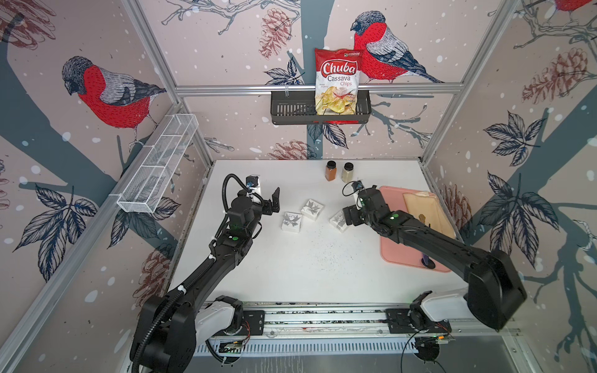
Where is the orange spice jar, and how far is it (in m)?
(330, 170), 1.078 m
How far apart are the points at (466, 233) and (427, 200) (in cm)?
19.9
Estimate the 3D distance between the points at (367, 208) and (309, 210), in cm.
36.2
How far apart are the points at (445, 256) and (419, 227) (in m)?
0.089
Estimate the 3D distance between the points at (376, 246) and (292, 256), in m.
0.341
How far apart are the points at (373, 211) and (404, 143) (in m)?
0.686
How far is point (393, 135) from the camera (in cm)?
116.1
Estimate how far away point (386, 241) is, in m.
0.918
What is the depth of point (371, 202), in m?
0.652
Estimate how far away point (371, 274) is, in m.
0.850
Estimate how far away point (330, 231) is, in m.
0.968
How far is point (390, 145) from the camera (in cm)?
121.2
